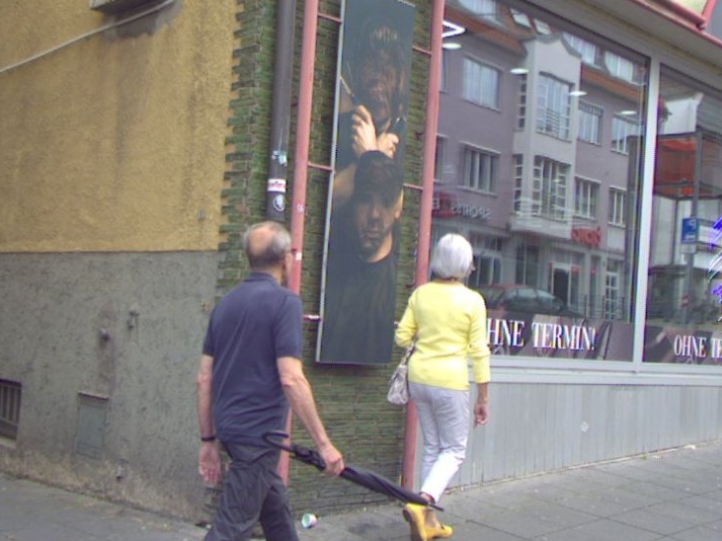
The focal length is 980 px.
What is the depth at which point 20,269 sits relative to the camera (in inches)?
279

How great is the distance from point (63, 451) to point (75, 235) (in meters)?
1.42

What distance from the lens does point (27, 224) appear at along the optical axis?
7069 mm

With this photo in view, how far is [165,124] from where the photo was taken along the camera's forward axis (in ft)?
19.4

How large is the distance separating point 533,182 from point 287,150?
31.8 meters

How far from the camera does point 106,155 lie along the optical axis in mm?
6372

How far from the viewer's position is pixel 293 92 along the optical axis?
5.47 m

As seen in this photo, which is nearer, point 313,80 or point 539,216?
point 313,80

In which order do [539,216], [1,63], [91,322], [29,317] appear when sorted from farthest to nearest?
[539,216] → [1,63] → [29,317] → [91,322]

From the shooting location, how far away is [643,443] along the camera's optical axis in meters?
8.34

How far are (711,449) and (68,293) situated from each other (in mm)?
5496

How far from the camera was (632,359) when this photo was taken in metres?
8.23

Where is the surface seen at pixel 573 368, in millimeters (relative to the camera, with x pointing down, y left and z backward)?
(711, -1556, -7521)

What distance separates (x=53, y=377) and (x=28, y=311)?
62 centimetres

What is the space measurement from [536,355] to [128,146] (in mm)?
3203

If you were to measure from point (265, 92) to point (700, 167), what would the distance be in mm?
8075

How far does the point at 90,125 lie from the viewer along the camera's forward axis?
6530 mm

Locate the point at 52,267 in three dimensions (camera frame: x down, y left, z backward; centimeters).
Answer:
(-2, 219, -675)

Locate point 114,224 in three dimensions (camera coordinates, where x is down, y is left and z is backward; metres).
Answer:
(-0.29, 1.61, -6.24)

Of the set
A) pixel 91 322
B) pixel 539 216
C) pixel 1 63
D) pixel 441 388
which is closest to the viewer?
pixel 441 388

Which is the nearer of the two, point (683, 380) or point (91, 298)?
point (91, 298)

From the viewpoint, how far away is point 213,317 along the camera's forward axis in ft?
12.7

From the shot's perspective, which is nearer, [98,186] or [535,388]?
[98,186]
